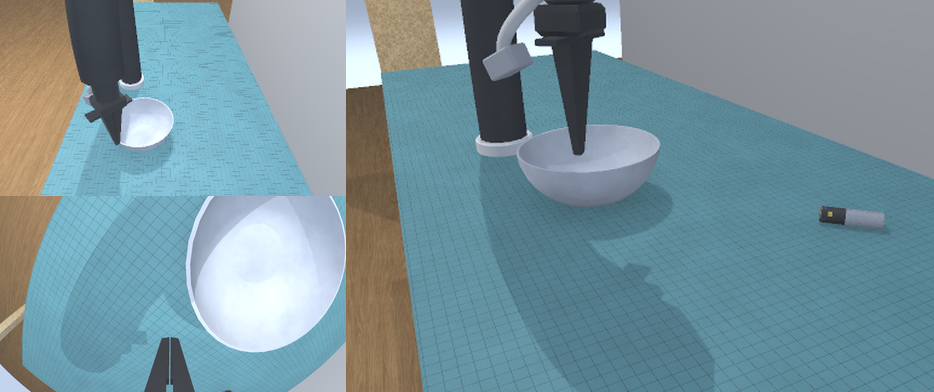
what is distance of the bowl located at (264, 267) to the camera
No need to be exact. Spell it out. Answer: seventeen centimetres
Distance to pixel (18, 297) exceeds distance to pixel (186, 264) by how much? No need to be exact. Spell it out. Answer: ninety centimetres
How far back from the lens is pixel (115, 257)? No need to be exact. Spell it out. Answer: seventeen centimetres
